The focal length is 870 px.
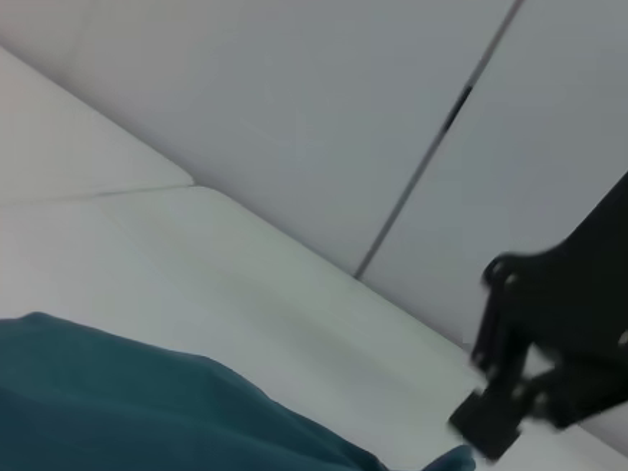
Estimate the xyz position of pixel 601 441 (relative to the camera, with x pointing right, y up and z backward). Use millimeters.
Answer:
(245, -177, -759)

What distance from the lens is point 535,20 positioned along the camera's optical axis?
73.5 cm

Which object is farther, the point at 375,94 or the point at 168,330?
the point at 375,94

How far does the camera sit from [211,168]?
2.844ft

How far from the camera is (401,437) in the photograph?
1.864 ft

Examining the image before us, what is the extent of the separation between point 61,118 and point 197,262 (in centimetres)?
24.6

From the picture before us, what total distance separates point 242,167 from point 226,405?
0.415 metres

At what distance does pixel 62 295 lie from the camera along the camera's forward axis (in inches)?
20.05

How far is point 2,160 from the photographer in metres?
0.650

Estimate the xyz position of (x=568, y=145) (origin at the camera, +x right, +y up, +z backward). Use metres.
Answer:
(0.208, 0.073, -0.740)

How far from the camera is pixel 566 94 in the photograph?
2.410 feet

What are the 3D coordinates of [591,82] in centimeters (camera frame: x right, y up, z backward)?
(22.1, 12.2, -72.7)

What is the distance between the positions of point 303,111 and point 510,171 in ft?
0.644

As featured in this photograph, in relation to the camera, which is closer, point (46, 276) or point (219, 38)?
point (46, 276)

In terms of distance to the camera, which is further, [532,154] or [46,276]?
[532,154]

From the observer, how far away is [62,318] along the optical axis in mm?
485

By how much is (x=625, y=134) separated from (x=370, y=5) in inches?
9.48

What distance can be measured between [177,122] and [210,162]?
0.053m

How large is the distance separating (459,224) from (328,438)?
0.343 m

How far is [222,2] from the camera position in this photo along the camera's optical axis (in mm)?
833

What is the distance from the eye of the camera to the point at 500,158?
0.761m
